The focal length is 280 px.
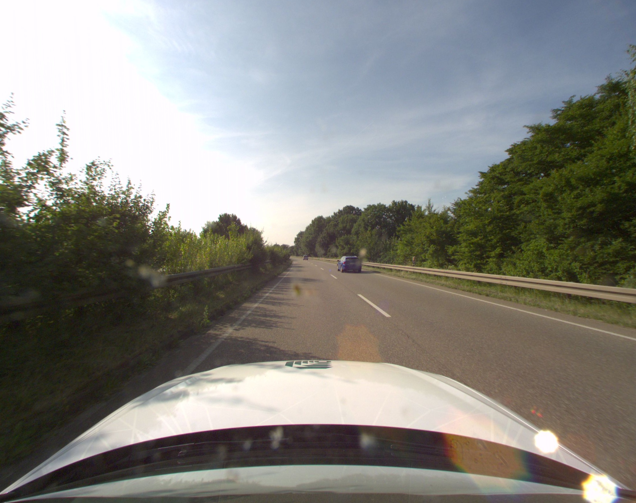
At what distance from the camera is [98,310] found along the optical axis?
4.65m

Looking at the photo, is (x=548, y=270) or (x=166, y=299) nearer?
(x=166, y=299)

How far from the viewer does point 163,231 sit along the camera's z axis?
20.8 feet

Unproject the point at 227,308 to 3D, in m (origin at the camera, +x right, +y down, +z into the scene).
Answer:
(-2.58, 1.60, 7.77)

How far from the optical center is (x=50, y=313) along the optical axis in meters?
3.68

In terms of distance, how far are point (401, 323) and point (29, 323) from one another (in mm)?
6349

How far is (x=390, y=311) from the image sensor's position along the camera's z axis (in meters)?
7.44

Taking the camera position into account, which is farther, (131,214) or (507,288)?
(507,288)

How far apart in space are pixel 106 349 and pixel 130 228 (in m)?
1.90

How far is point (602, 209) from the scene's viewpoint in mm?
9918

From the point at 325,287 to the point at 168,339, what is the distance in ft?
30.8

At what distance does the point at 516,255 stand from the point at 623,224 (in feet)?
12.7

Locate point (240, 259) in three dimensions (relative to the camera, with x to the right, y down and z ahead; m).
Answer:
(-4.65, 0.49, 16.31)

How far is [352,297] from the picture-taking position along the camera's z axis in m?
10.0

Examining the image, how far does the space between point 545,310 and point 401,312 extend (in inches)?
142

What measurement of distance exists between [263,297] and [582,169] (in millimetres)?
12607

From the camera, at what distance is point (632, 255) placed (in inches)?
374

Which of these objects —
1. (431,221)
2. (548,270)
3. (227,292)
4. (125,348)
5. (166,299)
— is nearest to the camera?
(125,348)

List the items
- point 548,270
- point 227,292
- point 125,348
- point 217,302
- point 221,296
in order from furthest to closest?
point 548,270 > point 227,292 > point 221,296 > point 217,302 > point 125,348

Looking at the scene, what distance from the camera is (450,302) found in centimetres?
890

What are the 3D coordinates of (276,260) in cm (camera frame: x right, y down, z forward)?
(-496, 103, 3285)

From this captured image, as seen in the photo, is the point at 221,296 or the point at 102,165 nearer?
the point at 102,165

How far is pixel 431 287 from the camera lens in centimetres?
1274
